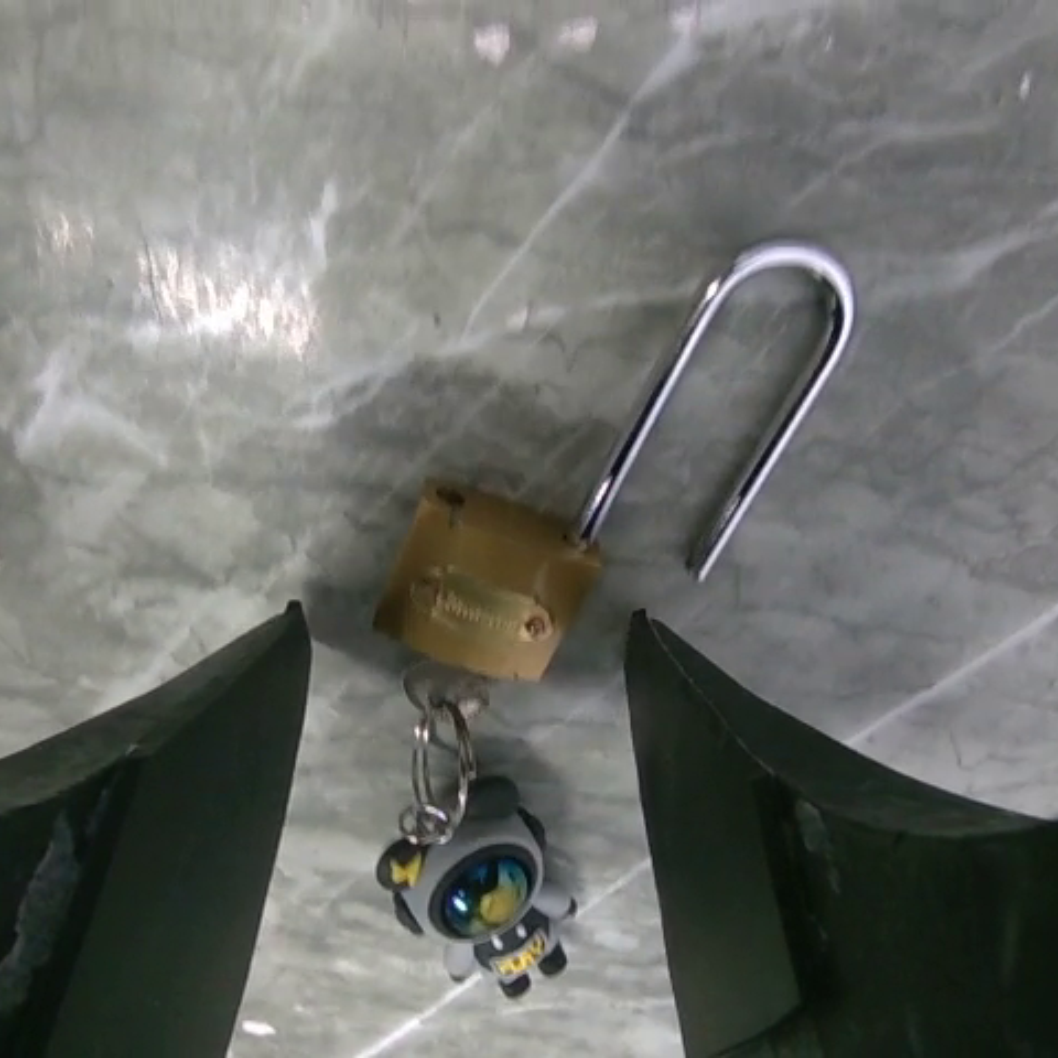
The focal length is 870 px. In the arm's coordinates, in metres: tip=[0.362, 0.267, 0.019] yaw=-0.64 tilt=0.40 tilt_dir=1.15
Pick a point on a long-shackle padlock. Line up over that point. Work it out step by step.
Long-shackle padlock: at (483, 585)
Where the gripper would land: (463, 631)
Error right in the image ≈ 0.004 m
Error up in the image ≈ 0.014 m
Image right, in the arm's axes = (cos(yaw), sin(yaw)) = (cos(-0.64), sin(-0.64)) = (0.802, -0.597)
Image up, in the arm's axes = (-sin(yaw), cos(yaw)) = (0.597, 0.802)
Move = error right · image right + error up · image up = 0.004 · (0.802, -0.597) + 0.014 · (0.597, 0.802) = (0.012, 0.009) m
Target = tip + move = (0.362, 0.267) + (0.012, 0.009) = (0.374, 0.276) m
Distance to move = √(0.012² + 0.009²) = 0.015 m
Lined up before the move (within 0.02 m)? 0.015 < 0.02, so yes
